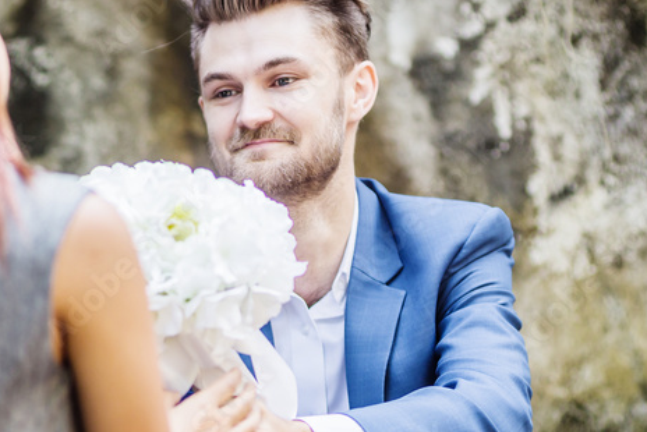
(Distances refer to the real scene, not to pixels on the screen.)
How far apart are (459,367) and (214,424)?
70cm

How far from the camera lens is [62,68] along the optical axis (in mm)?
3777

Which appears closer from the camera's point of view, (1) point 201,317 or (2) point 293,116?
(1) point 201,317

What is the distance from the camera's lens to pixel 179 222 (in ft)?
5.83

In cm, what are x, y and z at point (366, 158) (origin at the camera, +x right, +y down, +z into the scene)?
(16, -22, 392)

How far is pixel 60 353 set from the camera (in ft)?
4.54

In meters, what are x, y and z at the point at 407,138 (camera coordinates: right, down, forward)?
(0.32, -0.29, 3.93)

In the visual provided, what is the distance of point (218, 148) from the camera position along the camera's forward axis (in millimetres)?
2582

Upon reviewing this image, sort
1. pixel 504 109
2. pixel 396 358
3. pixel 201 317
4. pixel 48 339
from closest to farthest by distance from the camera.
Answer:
pixel 48 339 → pixel 201 317 → pixel 396 358 → pixel 504 109

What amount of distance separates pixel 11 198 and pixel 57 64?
257 centimetres

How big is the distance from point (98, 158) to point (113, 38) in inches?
18.1

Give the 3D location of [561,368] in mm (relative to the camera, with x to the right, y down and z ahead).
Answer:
(903, 584, 3922)

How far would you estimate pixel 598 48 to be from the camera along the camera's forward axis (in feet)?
13.2

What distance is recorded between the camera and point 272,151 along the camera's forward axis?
2.51 meters

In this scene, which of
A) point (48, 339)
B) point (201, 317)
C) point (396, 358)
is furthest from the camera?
point (396, 358)

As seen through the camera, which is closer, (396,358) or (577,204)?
(396,358)

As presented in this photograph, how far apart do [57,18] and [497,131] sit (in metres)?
1.72

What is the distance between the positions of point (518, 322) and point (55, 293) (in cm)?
142

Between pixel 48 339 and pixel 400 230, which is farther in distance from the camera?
pixel 400 230

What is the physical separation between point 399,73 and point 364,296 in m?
1.69

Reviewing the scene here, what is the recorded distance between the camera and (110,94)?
3.82 meters

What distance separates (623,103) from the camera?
4029 mm

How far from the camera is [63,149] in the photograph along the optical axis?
3.75 m
